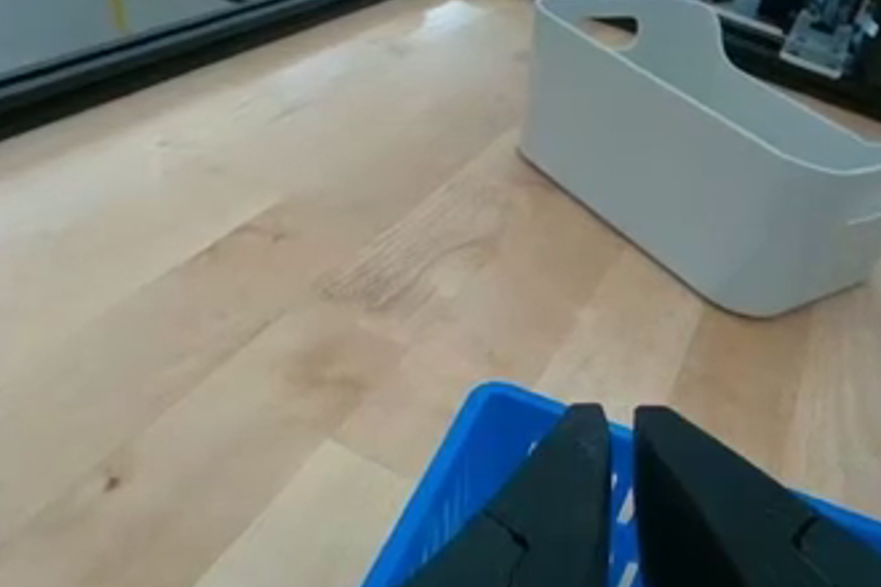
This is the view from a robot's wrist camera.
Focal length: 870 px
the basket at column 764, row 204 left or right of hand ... right
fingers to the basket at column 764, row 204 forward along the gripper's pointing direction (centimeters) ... 26.5
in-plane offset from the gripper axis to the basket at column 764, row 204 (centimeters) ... right 8.6, down 3.9
